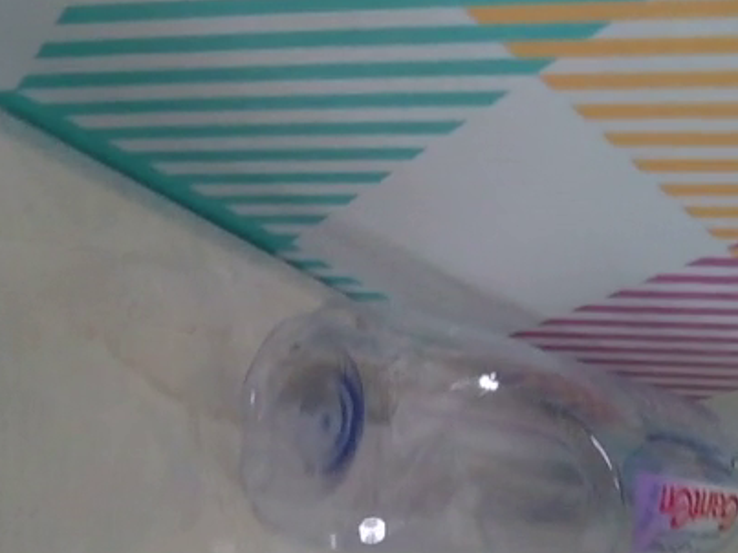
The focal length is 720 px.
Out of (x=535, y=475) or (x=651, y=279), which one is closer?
(x=535, y=475)

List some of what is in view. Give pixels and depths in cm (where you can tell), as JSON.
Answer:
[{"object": "wall", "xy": [586, 114], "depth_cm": 17.5}, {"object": "clear bottle", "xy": [456, 460]}]

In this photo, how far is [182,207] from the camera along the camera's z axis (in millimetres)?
191

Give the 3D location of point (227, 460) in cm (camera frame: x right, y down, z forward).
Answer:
(-3.3, 4.3, 16.1)

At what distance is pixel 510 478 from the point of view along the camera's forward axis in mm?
189

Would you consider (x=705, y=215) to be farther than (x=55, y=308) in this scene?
Yes

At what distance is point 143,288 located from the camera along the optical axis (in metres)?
0.163

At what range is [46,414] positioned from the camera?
13.5 centimetres

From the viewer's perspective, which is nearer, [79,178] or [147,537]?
[147,537]

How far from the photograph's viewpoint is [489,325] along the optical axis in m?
0.251

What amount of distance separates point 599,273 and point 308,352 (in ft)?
0.348

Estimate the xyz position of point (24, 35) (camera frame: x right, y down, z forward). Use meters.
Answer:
(-0.077, -0.054, 0.157)

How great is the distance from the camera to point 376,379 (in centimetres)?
16.1

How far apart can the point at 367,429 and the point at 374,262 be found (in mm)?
78

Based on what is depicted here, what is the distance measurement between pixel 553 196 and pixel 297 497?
4.05 inches

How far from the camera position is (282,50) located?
0.527ft

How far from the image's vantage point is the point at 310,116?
6.94 inches

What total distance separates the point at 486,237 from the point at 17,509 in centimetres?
14.3
